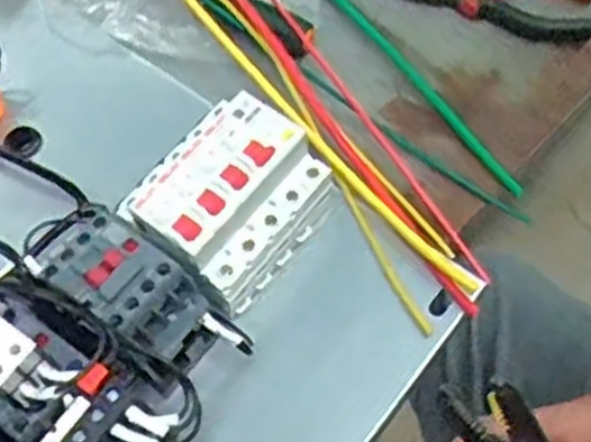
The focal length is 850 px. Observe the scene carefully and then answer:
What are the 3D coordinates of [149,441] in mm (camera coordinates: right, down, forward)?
(-60, 91, 349)

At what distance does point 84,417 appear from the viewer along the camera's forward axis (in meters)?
0.350

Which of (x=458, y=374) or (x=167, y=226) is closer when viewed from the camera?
(x=167, y=226)

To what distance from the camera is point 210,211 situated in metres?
0.424

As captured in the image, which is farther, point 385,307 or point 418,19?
point 418,19

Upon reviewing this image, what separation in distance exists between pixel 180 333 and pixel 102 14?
0.241 m

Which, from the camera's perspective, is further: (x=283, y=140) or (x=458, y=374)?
(x=458, y=374)

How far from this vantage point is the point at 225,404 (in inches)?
18.88

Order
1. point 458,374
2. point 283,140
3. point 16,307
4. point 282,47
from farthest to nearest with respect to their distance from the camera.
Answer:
1. point 458,374
2. point 282,47
3. point 283,140
4. point 16,307

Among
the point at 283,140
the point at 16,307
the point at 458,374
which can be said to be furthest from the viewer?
the point at 458,374

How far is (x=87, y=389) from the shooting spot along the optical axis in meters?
0.351

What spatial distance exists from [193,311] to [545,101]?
0.918ft

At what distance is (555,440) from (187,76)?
34.1 centimetres

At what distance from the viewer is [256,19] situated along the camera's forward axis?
546 mm

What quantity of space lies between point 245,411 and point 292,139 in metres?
0.158

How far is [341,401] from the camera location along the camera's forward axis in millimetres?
475

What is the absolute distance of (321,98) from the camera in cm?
52.5

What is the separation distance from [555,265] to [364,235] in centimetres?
76.8

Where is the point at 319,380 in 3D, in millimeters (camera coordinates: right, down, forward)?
(14, 91, 480)

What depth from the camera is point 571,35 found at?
56.5 cm

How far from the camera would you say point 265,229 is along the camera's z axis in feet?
1.456

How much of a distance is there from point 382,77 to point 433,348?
18.8 cm

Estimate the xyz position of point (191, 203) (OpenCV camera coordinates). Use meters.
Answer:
(-0.052, -0.009, 0.427)
